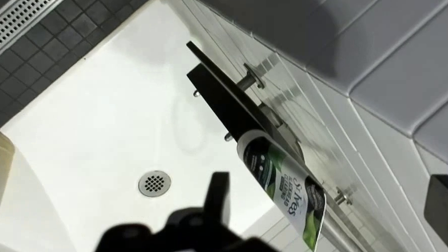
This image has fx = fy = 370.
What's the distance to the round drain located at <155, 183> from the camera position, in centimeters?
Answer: 138
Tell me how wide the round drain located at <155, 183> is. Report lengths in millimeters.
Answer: 118
